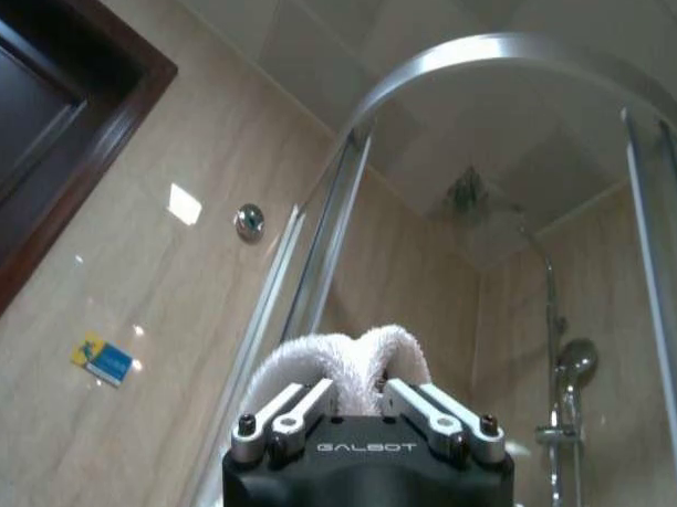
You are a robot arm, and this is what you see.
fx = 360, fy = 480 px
[request] Say whether the spot at pixel <212, 466> sits closer to the lens than the spot at pixel <652, 128> does. Reply YES or NO.
[reply] NO.
[request] Compute the norm of the vector from the spot at pixel <652, 128> to the spot at pixel <425, 257>. Measure in metres. Number only.
[reply] 0.85
[request] What's the camera's distance to the spot at pixel <503, 393>, in metres? Number only.
[reply] 1.27
[request] What distance is the spot at pixel <425, 257> from the camera at, in metres? Number only.
[reply] 1.51
